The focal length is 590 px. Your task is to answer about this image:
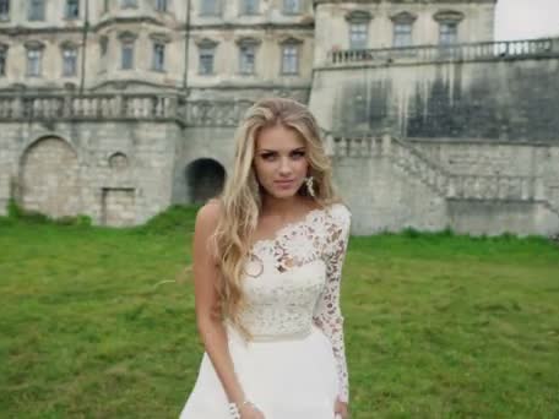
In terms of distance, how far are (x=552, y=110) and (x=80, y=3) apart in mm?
31107

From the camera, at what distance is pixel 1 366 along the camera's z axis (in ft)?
23.0

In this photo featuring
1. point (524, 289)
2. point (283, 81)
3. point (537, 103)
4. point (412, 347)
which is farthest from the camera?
point (283, 81)

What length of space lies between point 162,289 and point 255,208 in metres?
8.34

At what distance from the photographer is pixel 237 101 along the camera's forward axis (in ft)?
71.1

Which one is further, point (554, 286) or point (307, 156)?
point (554, 286)

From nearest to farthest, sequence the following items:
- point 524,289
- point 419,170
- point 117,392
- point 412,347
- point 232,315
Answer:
1. point 232,315
2. point 117,392
3. point 412,347
4. point 524,289
5. point 419,170

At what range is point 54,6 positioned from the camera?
4109cm

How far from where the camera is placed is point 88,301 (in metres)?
9.88

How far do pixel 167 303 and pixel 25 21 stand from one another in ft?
126

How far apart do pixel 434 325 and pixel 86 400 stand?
5.16m

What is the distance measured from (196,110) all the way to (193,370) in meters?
15.8

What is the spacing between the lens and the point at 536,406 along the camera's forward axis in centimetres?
631

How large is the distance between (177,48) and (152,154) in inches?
820

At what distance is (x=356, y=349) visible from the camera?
7.84 meters

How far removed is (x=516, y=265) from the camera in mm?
15096

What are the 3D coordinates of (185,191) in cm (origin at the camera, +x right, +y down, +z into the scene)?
(-353, -67, 2209)

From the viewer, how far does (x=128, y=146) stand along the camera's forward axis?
818 inches

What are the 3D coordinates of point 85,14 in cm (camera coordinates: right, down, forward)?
(-1346, -1354, 4061)

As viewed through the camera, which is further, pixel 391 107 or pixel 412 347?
pixel 391 107

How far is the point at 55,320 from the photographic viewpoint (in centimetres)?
875

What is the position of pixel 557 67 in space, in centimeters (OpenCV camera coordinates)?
(1345, -686, 2866)

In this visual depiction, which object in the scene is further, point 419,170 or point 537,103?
point 537,103
